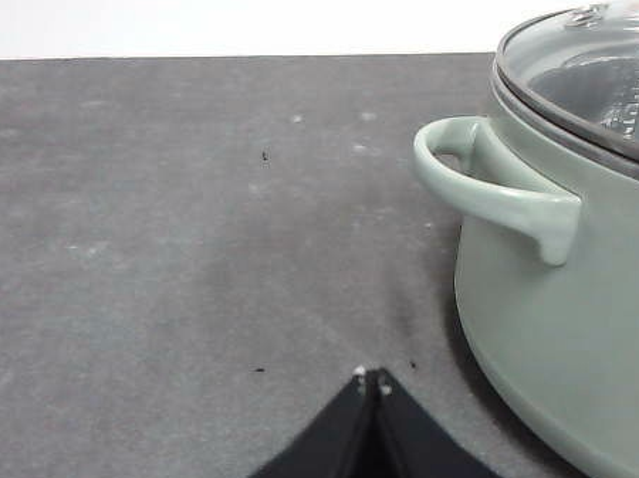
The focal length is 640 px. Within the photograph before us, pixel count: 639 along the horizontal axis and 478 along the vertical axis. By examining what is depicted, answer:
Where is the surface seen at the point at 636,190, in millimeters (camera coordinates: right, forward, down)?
(87, 172, -13)

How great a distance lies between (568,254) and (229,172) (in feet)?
1.084

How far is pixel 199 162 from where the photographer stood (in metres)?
0.505

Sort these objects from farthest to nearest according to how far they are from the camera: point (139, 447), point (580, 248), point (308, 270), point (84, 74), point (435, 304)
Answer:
point (84, 74), point (308, 270), point (435, 304), point (139, 447), point (580, 248)

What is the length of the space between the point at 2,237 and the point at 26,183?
0.078 m

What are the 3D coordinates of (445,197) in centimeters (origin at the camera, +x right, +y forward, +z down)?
(4.0, 20.2, -1.3)

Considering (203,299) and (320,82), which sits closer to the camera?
(203,299)

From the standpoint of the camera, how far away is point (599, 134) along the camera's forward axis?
186 millimetres

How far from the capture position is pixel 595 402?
205 millimetres

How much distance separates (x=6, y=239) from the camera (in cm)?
41.1

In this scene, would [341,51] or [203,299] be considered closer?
[203,299]

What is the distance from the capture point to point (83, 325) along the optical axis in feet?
1.099

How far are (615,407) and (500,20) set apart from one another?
649 mm

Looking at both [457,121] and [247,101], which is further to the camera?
[247,101]

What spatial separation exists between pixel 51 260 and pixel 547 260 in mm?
297

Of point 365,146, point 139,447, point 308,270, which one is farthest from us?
point 365,146

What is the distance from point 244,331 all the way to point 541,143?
0.599 feet

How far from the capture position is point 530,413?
0.780 ft

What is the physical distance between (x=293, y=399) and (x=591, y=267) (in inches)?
5.78

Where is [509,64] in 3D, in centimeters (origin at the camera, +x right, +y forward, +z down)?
(7.4, 25.1, -6.9)

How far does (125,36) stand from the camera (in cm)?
74.9

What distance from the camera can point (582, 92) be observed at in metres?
0.301

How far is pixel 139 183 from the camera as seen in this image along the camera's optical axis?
0.476 metres
